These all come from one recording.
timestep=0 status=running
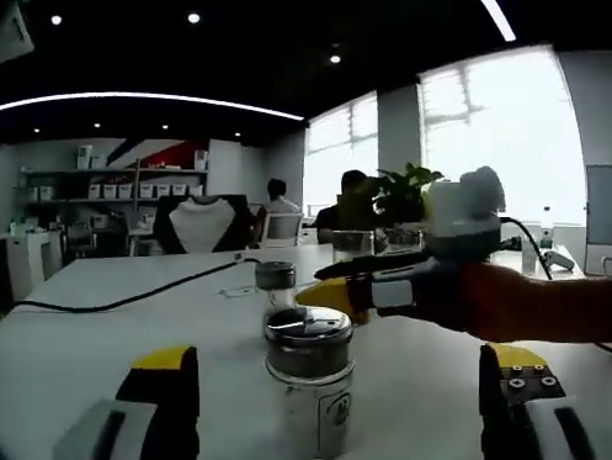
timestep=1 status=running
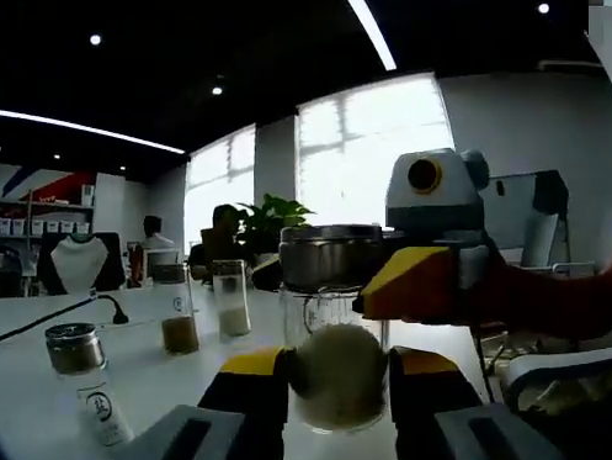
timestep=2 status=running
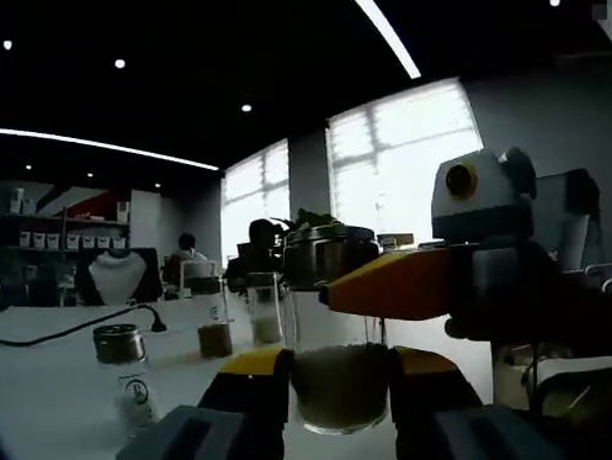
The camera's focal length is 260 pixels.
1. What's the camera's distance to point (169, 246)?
187.6 inches.
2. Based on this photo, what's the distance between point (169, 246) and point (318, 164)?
139.9 inches.
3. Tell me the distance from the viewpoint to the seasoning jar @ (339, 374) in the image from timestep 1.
3.4 inches.
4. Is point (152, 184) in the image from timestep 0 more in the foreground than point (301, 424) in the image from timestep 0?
No.
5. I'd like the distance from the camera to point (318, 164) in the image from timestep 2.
122.6 inches.
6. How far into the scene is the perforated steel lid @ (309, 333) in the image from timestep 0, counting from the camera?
4.4 inches.
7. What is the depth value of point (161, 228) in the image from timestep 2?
185.3 inches.
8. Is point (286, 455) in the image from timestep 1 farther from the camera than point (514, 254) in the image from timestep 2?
Yes.
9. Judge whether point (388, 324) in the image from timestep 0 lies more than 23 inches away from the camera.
No.
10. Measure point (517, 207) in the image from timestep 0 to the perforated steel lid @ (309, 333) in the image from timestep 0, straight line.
97.8 inches.
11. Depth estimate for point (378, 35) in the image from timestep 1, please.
63.0 inches.
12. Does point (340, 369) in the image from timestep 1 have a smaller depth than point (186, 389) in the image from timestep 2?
Yes.
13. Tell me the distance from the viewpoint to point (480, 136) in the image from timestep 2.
74.7 inches.
